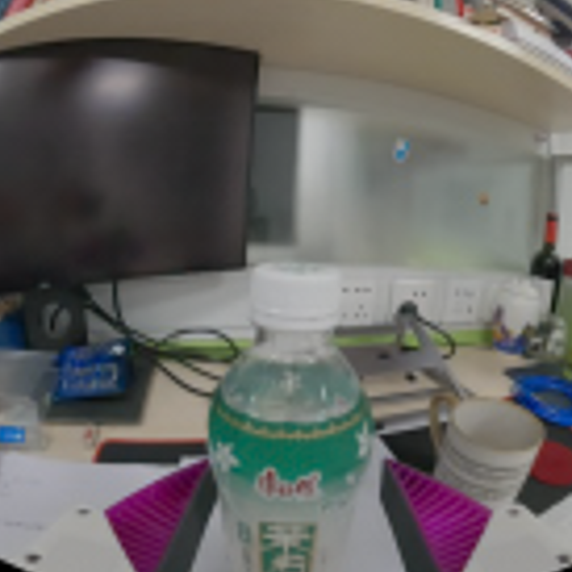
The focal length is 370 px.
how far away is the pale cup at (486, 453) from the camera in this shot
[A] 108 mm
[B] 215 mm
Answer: [B] 215 mm
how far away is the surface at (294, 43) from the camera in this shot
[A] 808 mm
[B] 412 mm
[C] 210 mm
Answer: [B] 412 mm
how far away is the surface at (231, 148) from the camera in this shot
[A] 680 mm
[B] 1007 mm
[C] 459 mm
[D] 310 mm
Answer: [C] 459 mm
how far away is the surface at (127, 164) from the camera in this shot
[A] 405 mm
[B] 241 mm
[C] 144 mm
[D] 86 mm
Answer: [A] 405 mm
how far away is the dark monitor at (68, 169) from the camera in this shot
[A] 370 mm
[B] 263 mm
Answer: [A] 370 mm
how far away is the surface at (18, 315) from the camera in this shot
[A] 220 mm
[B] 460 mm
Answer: [B] 460 mm
